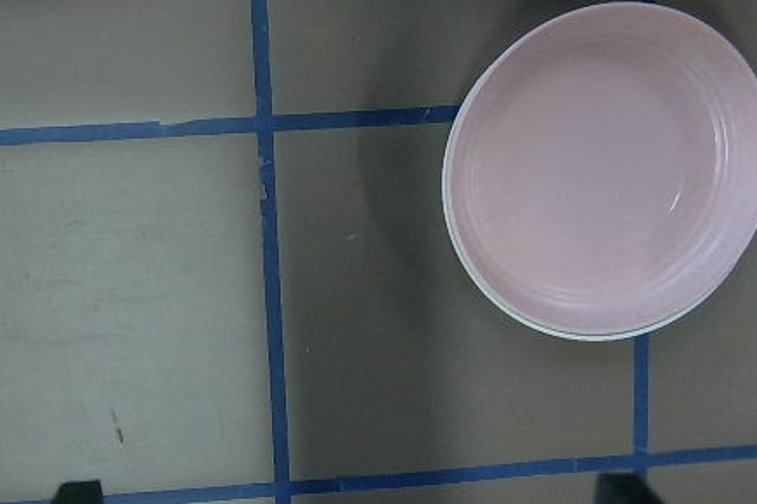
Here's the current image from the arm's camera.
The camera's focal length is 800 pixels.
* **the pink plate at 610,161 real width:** 0.204 meters
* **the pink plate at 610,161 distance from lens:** 0.509 meters
